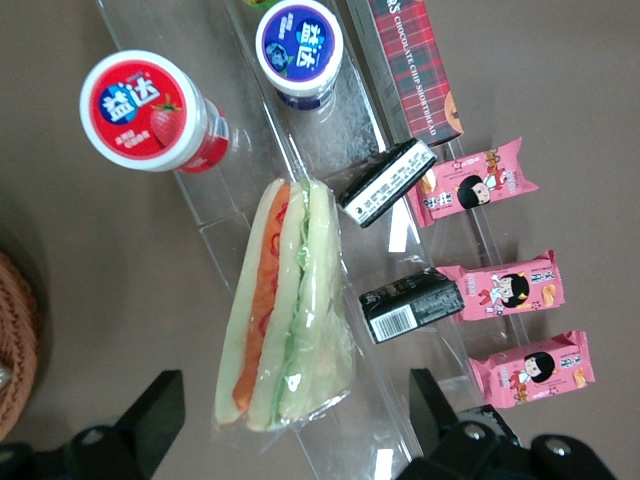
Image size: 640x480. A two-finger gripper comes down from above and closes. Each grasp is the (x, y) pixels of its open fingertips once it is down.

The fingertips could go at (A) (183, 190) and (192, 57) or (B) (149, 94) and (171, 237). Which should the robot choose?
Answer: A

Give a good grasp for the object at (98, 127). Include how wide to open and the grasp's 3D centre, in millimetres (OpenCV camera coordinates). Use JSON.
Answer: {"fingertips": [[137, 186], [189, 54]], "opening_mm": 76, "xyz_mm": [-87, -64, 207]}

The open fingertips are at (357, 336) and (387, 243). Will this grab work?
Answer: No

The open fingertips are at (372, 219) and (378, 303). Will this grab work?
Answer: No

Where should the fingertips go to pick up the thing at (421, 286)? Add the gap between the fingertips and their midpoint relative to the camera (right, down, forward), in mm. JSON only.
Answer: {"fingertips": [[391, 345], [421, 253]], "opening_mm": 81, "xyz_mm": [67, 49, 317]}

